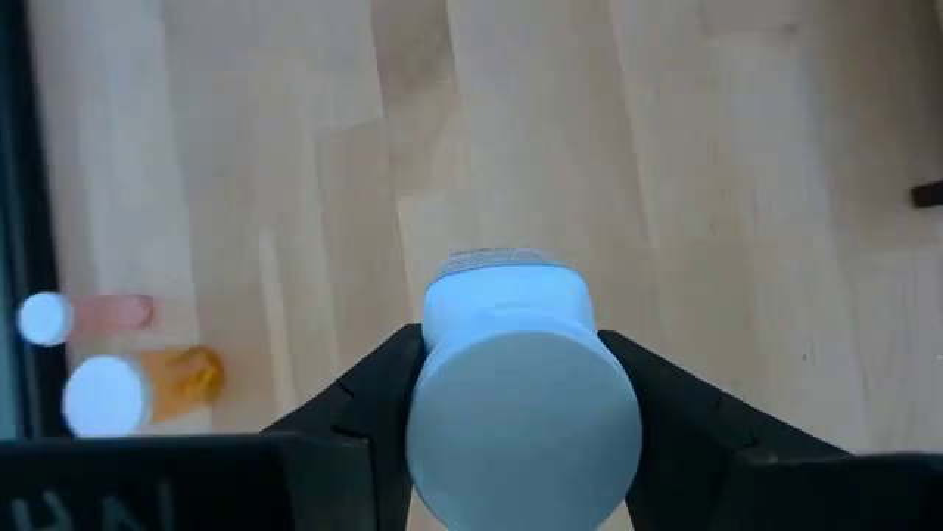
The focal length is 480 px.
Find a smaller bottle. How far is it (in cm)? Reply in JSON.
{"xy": [53, 317], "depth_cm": 24.9}
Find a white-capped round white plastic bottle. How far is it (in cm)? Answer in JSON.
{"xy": [525, 425], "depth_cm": 7.7}
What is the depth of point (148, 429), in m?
0.305
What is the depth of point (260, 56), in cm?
30.3
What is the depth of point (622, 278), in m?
0.267
